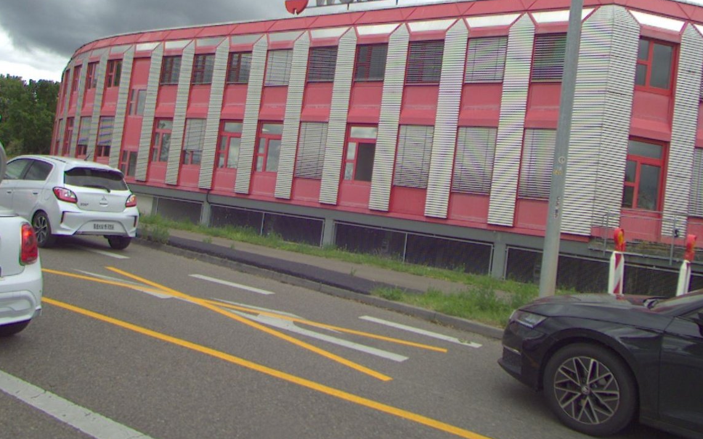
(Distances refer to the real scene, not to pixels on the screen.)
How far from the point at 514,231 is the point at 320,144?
25.7 feet

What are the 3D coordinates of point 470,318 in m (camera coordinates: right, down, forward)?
(1.57, 1.26, 8.21)

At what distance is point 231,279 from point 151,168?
19825 mm

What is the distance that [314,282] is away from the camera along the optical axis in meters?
9.62

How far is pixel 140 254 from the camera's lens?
1074 centimetres

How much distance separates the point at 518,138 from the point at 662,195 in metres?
4.29

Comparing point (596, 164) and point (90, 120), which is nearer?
point (596, 164)

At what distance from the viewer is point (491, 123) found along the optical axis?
18898mm

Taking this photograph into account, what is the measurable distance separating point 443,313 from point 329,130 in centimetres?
1466

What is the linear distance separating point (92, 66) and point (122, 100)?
4238mm

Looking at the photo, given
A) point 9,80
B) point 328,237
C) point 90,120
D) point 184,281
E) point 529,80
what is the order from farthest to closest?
point 9,80, point 90,120, point 328,237, point 529,80, point 184,281

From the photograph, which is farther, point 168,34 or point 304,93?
point 168,34

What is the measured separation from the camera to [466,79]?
19542mm

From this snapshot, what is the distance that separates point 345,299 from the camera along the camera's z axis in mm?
9123

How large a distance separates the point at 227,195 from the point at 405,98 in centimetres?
870

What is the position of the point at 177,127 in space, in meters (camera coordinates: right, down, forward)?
(-7.82, -3.97, 26.72)

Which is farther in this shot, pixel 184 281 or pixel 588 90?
pixel 588 90

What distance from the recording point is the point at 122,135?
93.9 ft

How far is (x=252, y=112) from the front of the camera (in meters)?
24.3

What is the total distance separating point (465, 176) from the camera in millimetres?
19335

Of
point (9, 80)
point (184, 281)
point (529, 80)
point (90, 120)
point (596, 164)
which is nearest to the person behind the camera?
point (184, 281)

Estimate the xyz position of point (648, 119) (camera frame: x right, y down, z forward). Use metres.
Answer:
(8.48, -2.76, 17.65)

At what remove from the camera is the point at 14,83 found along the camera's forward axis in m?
73.1
